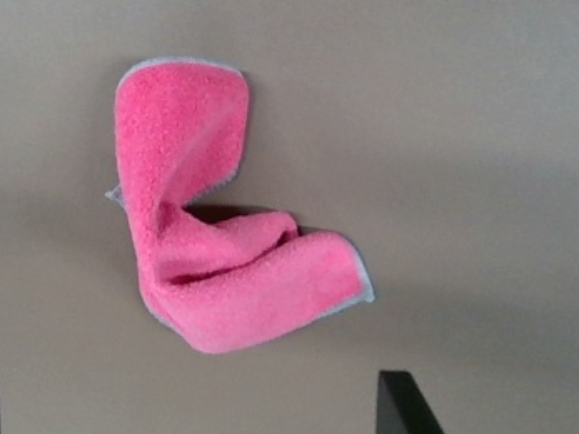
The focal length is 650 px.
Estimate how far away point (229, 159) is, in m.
0.372
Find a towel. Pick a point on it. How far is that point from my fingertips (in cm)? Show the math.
Where the fingertips would meet: pixel (193, 384), depth ≈ 16.4 cm
Towel: pixel (234, 284), depth ≈ 31.3 cm
Forward = object depth − fingertip depth = 31.3 − 16.4 = 14.9 cm
Right of the fingertips ≈ 1.0 cm
Down from the fingertips ≈ 0.6 cm
Straight-line distance = √(forward² + right² + down²) = √(14.9² + 1.0² + 0.6²) = 14.9 cm
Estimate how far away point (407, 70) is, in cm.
36.6
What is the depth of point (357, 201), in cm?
38.0
